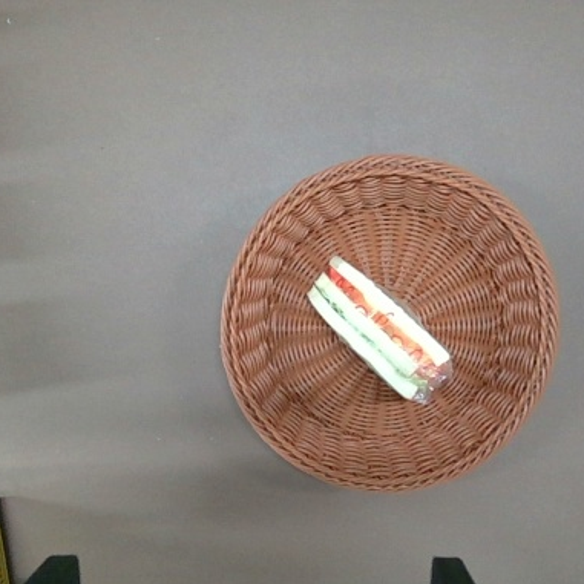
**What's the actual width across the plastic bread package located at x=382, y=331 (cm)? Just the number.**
5.0

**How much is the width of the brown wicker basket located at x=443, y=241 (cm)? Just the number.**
28.9

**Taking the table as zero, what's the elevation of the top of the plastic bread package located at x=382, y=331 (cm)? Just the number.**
13.0

